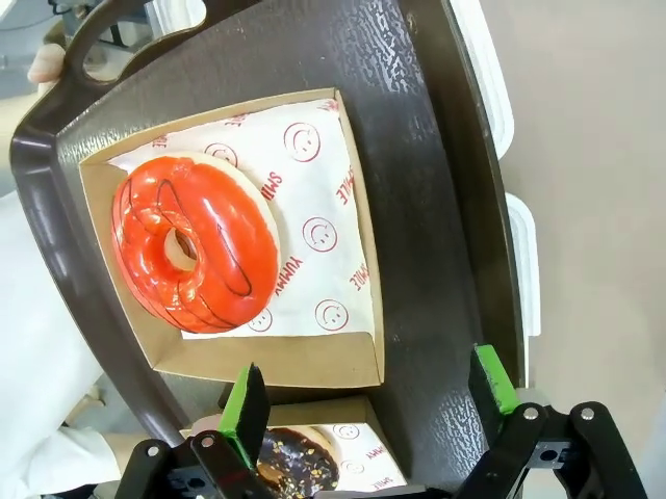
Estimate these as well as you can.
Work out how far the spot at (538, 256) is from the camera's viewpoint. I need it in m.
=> 0.385 metres from the camera.
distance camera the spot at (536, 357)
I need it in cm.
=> Around 43.6 centimetres.
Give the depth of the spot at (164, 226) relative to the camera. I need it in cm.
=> It's 16.3 centimetres away.
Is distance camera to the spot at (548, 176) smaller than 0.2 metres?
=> No
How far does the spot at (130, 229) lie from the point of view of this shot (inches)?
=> About 6.4 inches.
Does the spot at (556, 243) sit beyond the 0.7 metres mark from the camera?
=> No
